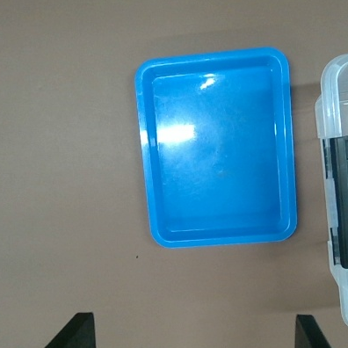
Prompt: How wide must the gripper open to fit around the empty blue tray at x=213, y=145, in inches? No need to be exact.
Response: Approx. 11 in

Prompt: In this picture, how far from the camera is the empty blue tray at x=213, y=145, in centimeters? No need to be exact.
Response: Approx. 62 cm

